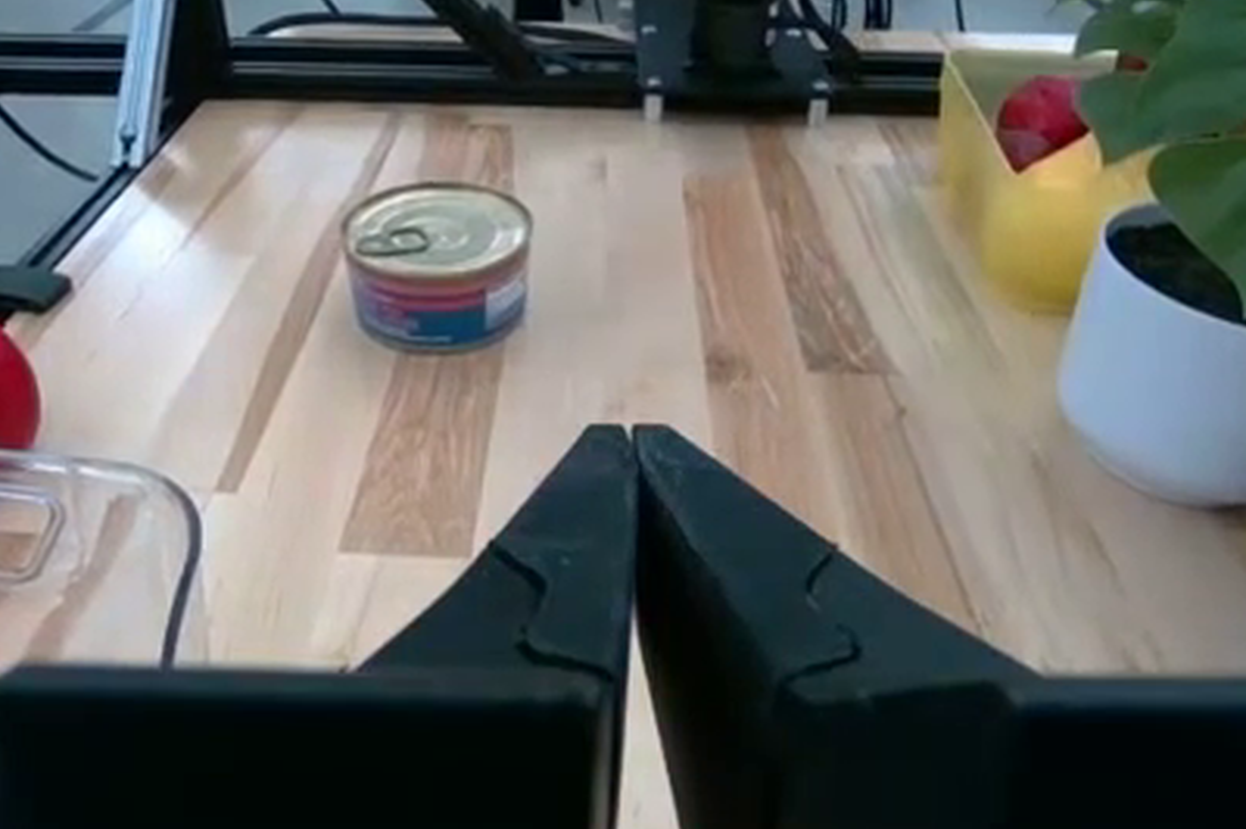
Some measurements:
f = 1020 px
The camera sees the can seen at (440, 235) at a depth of 0.453 metres.
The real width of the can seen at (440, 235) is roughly 0.076 metres.
